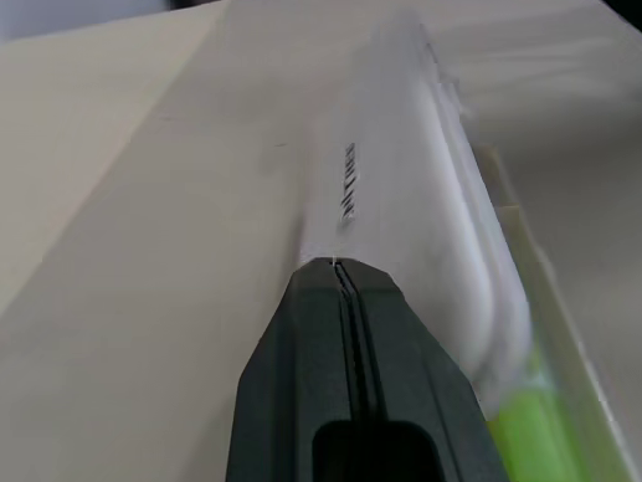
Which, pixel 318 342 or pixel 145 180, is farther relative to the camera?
pixel 145 180

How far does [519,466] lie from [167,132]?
1.052ft

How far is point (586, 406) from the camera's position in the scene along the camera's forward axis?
145mm

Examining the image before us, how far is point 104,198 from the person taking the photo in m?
0.30

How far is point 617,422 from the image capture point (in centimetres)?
14.7

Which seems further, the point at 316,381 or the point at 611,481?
the point at 611,481

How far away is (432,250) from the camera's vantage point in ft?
0.35

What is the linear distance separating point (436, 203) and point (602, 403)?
0.09 metres

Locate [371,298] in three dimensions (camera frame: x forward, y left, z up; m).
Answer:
(0.074, -0.008, -0.009)

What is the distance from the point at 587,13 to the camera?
41.0 centimetres

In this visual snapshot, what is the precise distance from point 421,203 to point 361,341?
59 mm

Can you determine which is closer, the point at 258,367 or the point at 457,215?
the point at 258,367

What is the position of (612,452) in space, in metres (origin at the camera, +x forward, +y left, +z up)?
(0.134, -0.079, -0.057)

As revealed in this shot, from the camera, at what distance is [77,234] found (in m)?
0.28

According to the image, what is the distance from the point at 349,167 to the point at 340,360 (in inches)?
4.64

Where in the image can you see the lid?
[399,169]

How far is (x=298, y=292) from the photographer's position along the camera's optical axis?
7.5 centimetres

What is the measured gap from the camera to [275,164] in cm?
29.7
